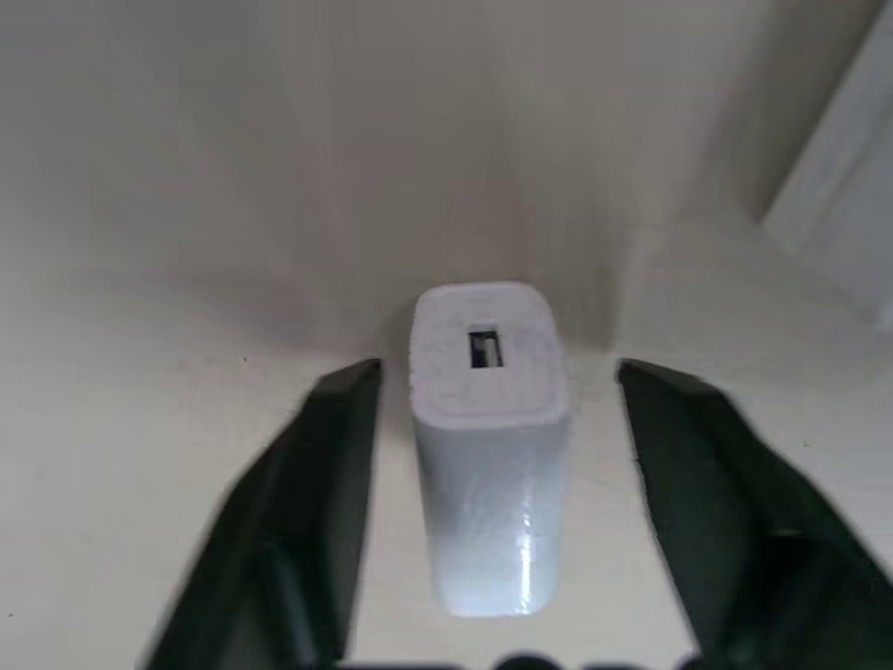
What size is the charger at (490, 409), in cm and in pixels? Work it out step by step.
Physical span: about 6.3 cm
Edge pixels: (483, 284), (502, 616)
Span in pixels = sqrt((502 - 483)^2 + (616 - 284)^2) = 333 px
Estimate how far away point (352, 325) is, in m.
0.11
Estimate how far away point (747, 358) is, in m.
0.11
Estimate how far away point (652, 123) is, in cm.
8.8
